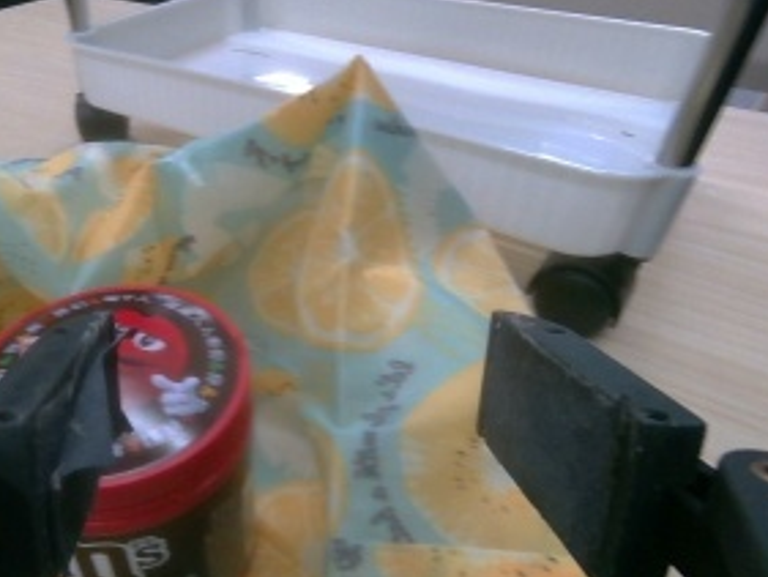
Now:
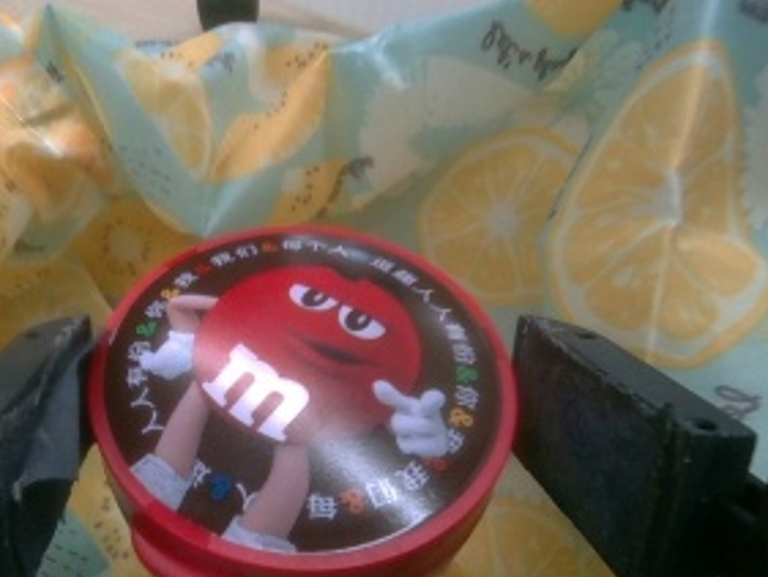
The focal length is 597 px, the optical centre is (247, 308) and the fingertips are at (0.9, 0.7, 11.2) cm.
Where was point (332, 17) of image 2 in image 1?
[181, 130]
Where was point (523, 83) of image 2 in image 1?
[281, 177]
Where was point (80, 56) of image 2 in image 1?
out of view
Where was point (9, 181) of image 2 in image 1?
out of view
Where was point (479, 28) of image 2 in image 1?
[241, 143]
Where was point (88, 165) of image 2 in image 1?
out of view
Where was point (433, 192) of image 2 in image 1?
[255, 258]
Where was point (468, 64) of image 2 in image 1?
[240, 167]
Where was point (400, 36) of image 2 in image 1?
[195, 150]
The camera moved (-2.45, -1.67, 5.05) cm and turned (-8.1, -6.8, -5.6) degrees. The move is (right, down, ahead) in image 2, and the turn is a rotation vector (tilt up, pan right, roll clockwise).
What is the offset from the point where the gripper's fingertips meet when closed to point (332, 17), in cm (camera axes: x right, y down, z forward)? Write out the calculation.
Match in image 1: (181, 130)
Lens distortion: small
With the camera's turn undone = (181, 130) rotated by (8.1, 6.8, 5.6) degrees = (273, 32)
Parallax in x = 273 - 332 = -59 px
Pixels from centre = 273 - 247 = 26 px
Depth = (focal length * move right - pixels from centre * move ahead) / parallax = (597 * (-2.45) - 26 * 5.05) / (-59) = (-1462.65 - 131.3) / (-59) = -1593.95 / (-59) = 27.0 cm
Right of the camera = (x - centre x) * depth / focal length = (332 - 247) * 27.0 / 597 = 3.8 cm
Down from the camera = (y - centre y) * depth / focal length = (17 - 308) * 27.0 / 597 = -13.2 cm
Offset = (right, down, depth) - fingertips = (3.8, -13.2, 27.0) - (0.9, 0.7, 11.2) = (2.9, -13.9, 15.8) cm
Between the fingers? no
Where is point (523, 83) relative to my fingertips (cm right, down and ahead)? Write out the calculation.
Match in image 1: (281, 177)
Lens distortion: small
With the camera's turn undone = (281, 177) rotated by (8.1, 6.8, 5.6) degrees = (374, 90)
Parallax in x = 374 - 523 = -149 px
Pixels from centre = 374 - 247 = 127 px
Depth = (focal length * move right - pixels from centre * move ahead) / parallax = (597 * (-2.45) - 127 * 5.05) / (-149) = (-1462.65 - 641.35) / (-149) = -2104 / (-149) = 14.1 cm
Right of the camera = (x - centre x) * depth / focal length = (523 - 247) * 14.1 / 597 = 6.5 cm
Down from the camera = (y - centre y) * depth / focal length = (83 - 308) * 14.1 / 597 = -5.3 cm
Offset = (right, down, depth) - fingertips = (6.5, -5.3, 14.1) - (0.9, 0.7, 11.2) = (5.6, -6.0, 2.9) cm
Between the fingers? no
